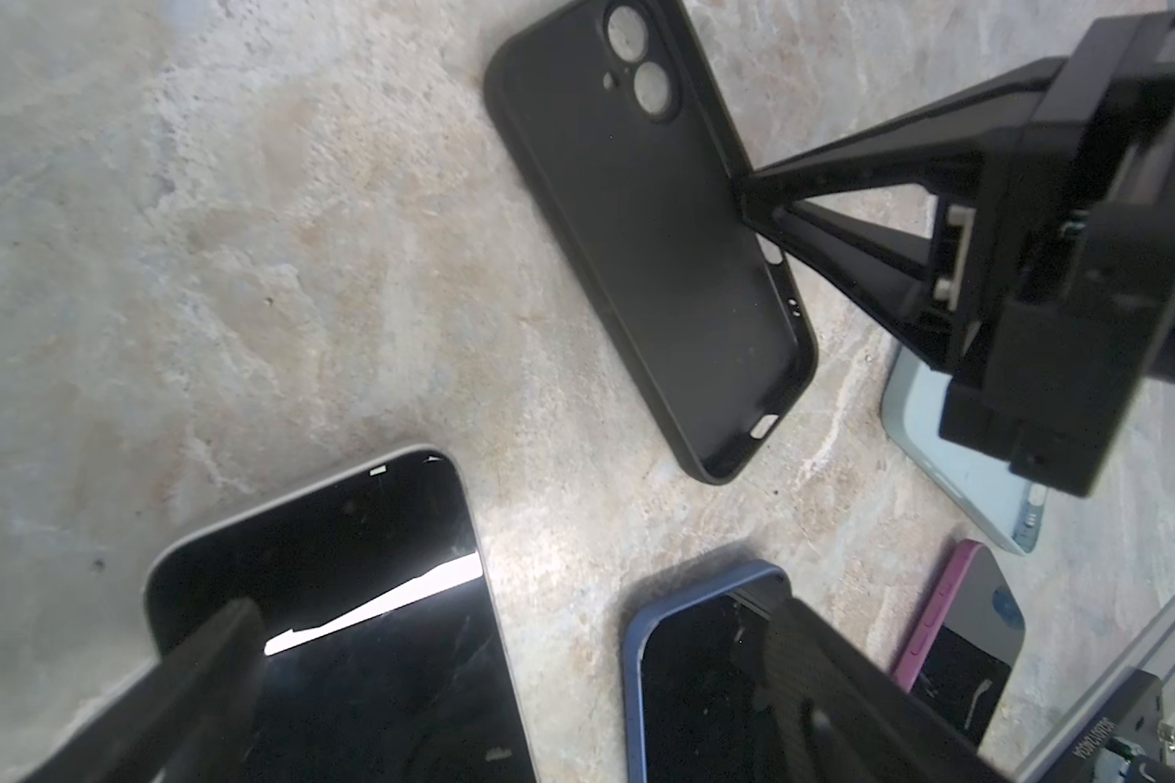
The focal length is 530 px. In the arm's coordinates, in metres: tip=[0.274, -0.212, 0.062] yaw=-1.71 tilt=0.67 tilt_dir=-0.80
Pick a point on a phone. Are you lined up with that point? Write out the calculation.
Phone: pixel (346, 550)
Going straight down, the gripper lands at: (436, 550)
Gap right in the picture ~ -0.022 m
Gap up in the picture ~ 0.004 m
Picture right, in the arm's axes = (cos(yaw), sin(yaw)) = (cos(-1.71), sin(-1.71)) = (-0.139, -0.990)
Picture up, in the arm's axes = (-sin(yaw), cos(yaw)) = (0.990, -0.139)
Move = gap right * picture right + gap up * picture up = -0.022 * (-0.139, -0.990) + 0.004 * (0.990, -0.139) = (0.007, 0.021) m
Goal = tip + move = (0.274, -0.212) + (0.007, 0.021) = (0.281, -0.191) m
Length of the move = sqrt(0.007**2 + 0.021**2) = 0.022 m
Lined up (within 0.02 m)? 0.022 >= 0.02, so no
